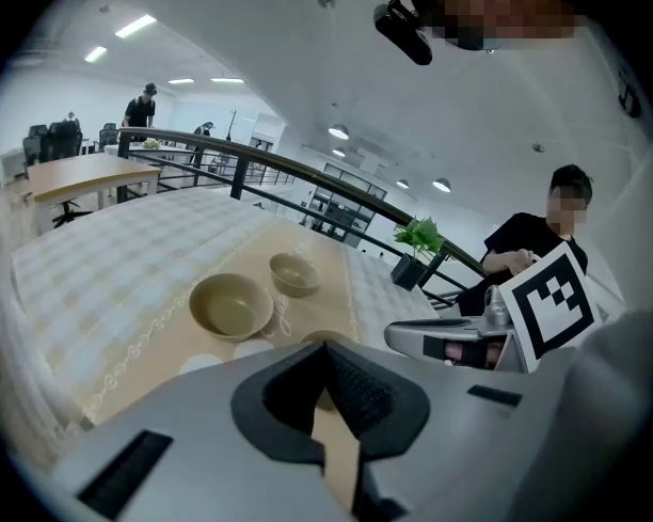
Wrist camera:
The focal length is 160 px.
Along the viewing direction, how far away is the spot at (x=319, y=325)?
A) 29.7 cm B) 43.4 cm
A)
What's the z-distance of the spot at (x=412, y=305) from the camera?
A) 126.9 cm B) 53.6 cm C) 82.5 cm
B)
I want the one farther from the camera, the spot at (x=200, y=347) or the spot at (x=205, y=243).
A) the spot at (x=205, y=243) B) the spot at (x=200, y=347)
A)
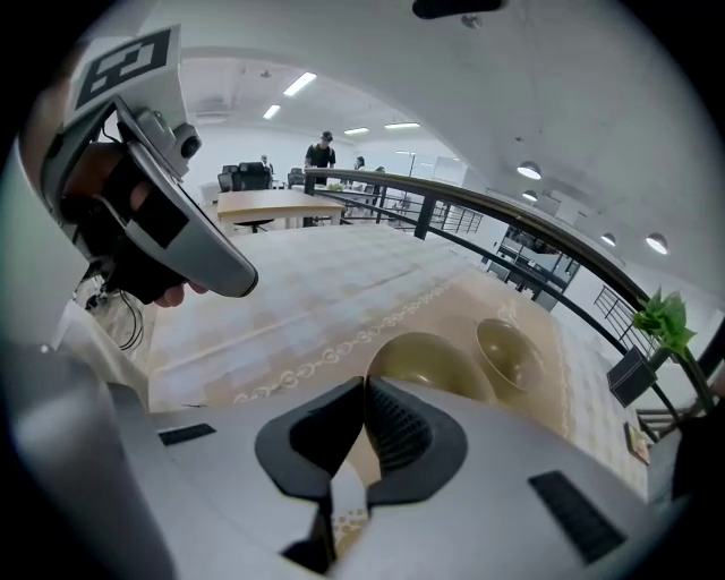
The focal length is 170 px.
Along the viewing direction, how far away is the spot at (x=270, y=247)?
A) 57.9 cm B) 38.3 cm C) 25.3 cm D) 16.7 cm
B)
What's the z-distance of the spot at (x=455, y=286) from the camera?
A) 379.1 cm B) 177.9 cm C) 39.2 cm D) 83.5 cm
C)
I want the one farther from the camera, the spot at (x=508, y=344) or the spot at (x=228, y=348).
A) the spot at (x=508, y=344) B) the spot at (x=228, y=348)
A)
